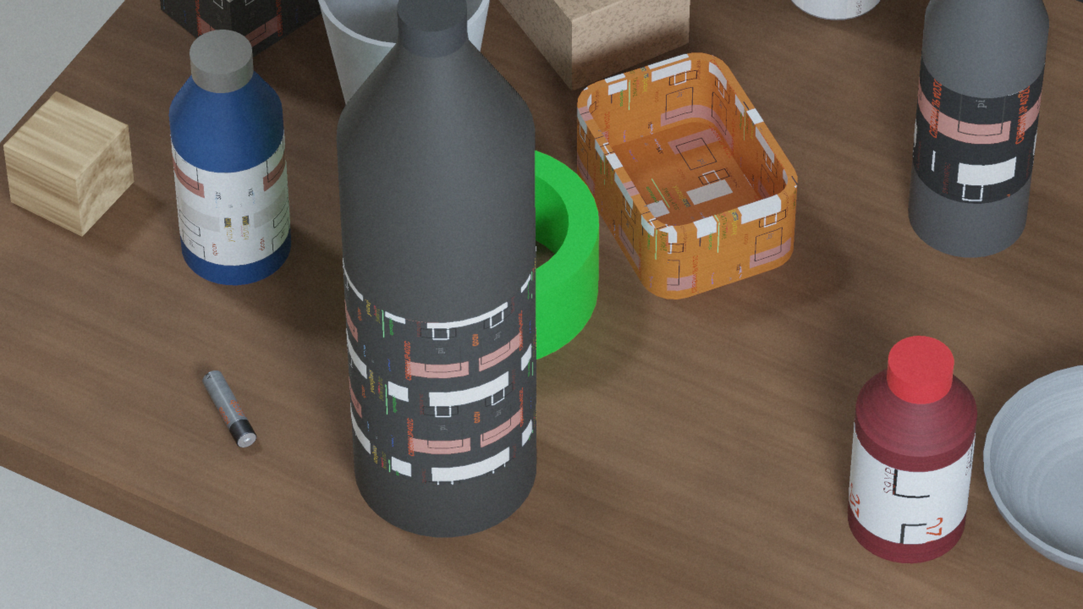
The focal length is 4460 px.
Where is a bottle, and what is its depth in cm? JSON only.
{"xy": [229, 165], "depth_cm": 215.9}
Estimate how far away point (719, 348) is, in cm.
219.6
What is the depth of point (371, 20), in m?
2.291
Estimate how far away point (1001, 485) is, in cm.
211.4
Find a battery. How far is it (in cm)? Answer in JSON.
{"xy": [229, 408], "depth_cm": 215.7}
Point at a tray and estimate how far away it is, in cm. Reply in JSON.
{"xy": [686, 175], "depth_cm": 226.9}
